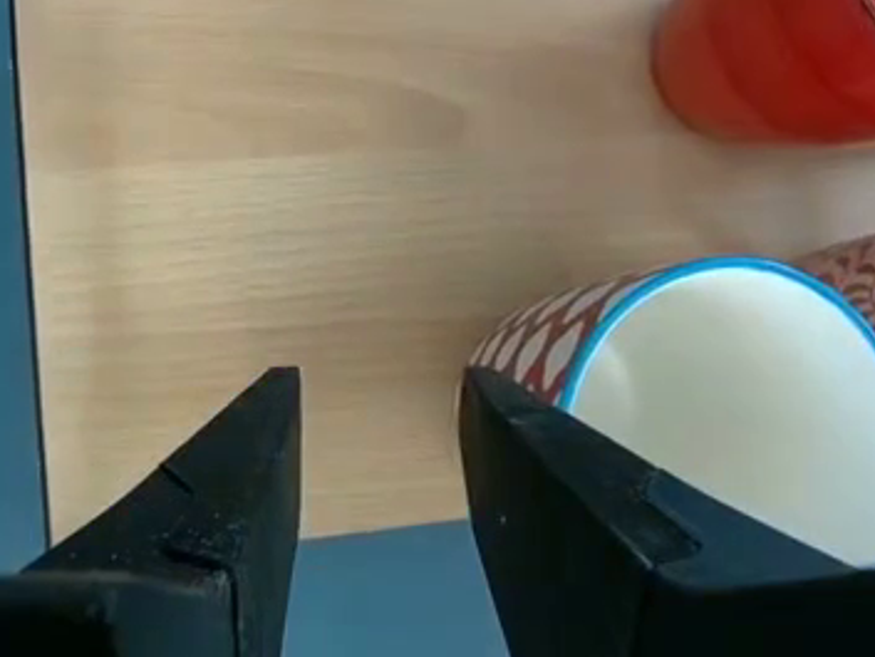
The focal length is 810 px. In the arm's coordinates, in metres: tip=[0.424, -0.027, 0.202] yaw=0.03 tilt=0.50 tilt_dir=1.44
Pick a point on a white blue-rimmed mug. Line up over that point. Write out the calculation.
White blue-rimmed mug: pixel (732, 355)
Going straight down, the gripper lands at: (314, 396)
Error right in the picture ≈ 0.089 m
Error up in the picture ≈ 0.010 m
Picture right, in the arm's axes = (cos(yaw), sin(yaw)) = (cos(0.03), sin(0.03)) = (1.000, 0.030)
Picture up, in the arm's axes = (-sin(yaw), cos(yaw)) = (-0.030, 1.000)
Move = error right * picture right + error up * picture up = 0.089 * (1.000, 0.030) + 0.010 * (-0.030, 1.000) = (0.089, 0.013) m
New position = tip + move = (0.424, -0.027) + (0.089, 0.013) = (0.513, -0.014) m
Length of the move = sqrt(0.089^2 + 0.013^2) = 0.090 m
Lined up already (within 0.02 m)? 0.090 >= 0.02, so no
